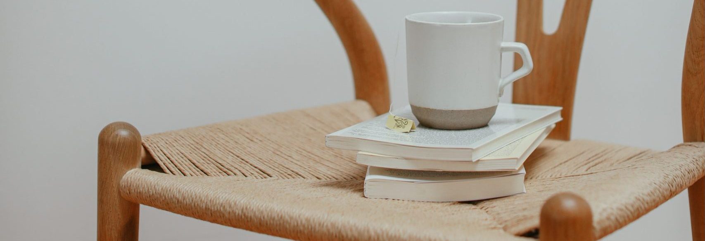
Determine the physical width of the white ceramic mug. Tell me briefly.
Close to 4.0 inches.
How long is the mug rim in actual size? Tell me briefly.
Around 3.4 inches, longest side.
Estimate the camera's range to the mug rim. Tell me briefly.
34.8 inches or so.
